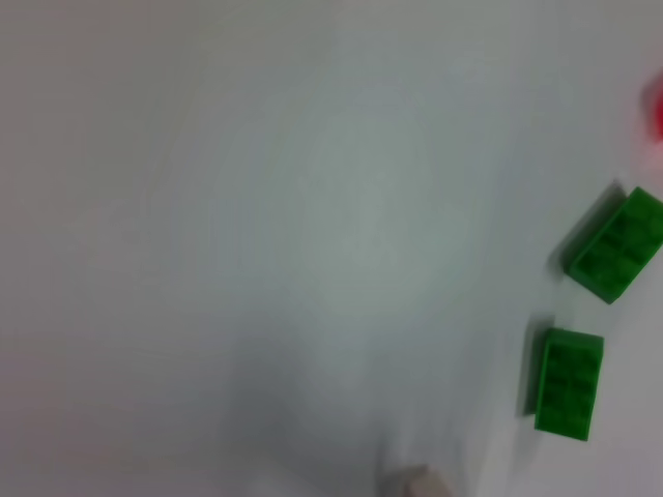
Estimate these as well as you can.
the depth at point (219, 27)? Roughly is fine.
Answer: 0.11 metres.
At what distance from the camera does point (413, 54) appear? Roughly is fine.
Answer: 0.14 metres.
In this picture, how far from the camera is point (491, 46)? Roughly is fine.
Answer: 0.15 metres.
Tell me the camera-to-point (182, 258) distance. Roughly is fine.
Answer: 0.13 metres.
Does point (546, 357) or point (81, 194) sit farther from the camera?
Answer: Point (546, 357).
